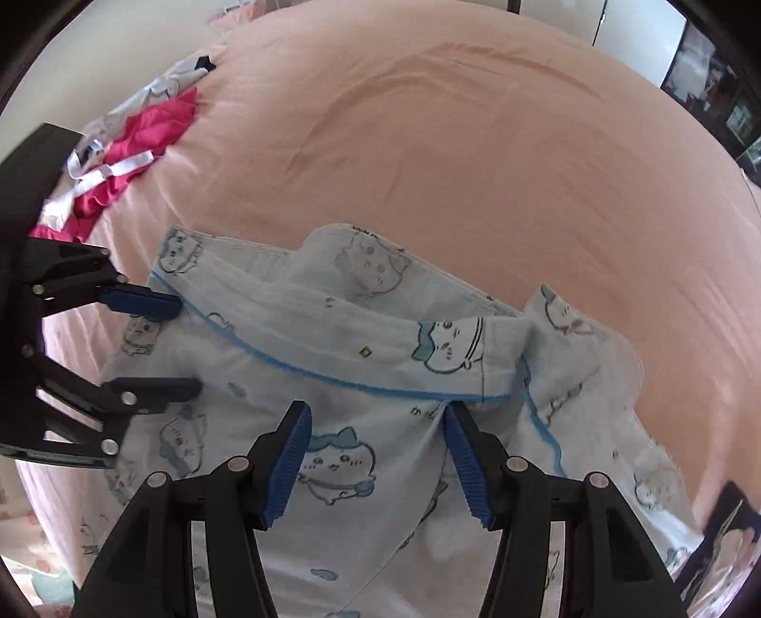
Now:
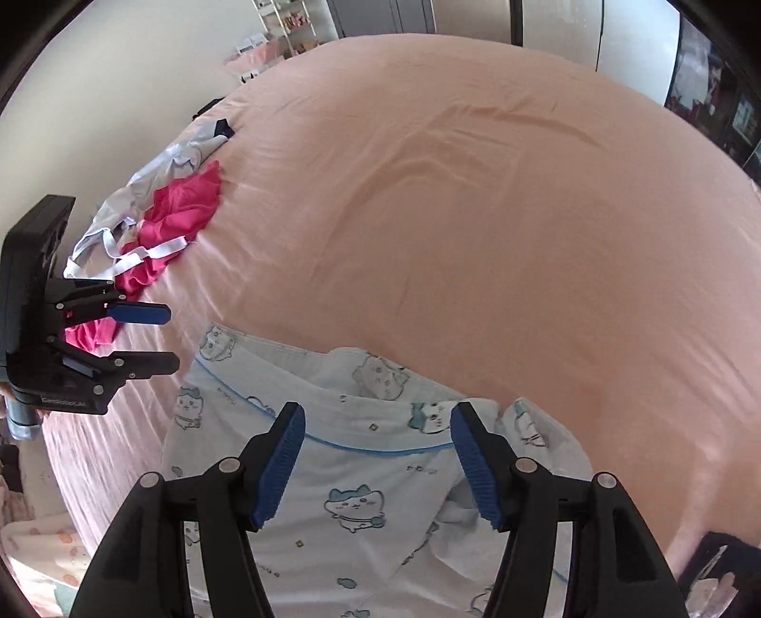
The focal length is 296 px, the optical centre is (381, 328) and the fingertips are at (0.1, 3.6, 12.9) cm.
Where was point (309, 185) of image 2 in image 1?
[288, 94]
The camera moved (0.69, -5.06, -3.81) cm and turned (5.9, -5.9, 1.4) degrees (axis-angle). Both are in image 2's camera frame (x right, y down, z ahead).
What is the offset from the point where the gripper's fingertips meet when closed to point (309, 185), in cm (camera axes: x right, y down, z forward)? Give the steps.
Match in image 1: (288, 94)
Lens distortion: too large to triangulate
Depth by eye ≈ 27.6 cm
Right of the camera ≈ -7.5 cm
Down from the camera ≈ -14.9 cm
From the fingertips = (right, down, depth) - fingertips = (-7.5, -14.9, 27.6) - (0.1, 3.6, 12.9) = (-7.6, -18.5, 14.7) cm
Would the fingertips close on that exact spot? no
